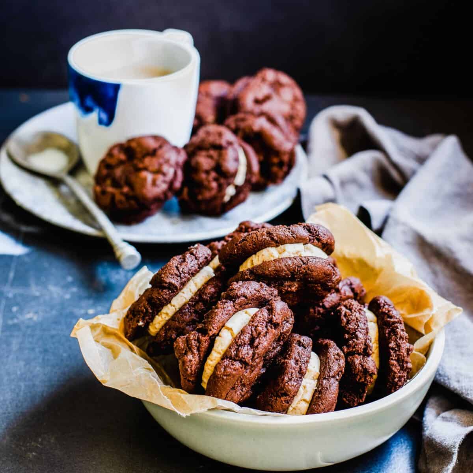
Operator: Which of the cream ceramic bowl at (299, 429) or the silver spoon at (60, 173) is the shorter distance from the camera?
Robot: the cream ceramic bowl
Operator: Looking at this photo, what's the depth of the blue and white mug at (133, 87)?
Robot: 60 cm
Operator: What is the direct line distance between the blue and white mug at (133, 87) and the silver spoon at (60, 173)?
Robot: 10 cm
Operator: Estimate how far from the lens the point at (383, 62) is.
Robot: 84 cm
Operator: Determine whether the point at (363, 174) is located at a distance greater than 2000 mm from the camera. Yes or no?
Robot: no
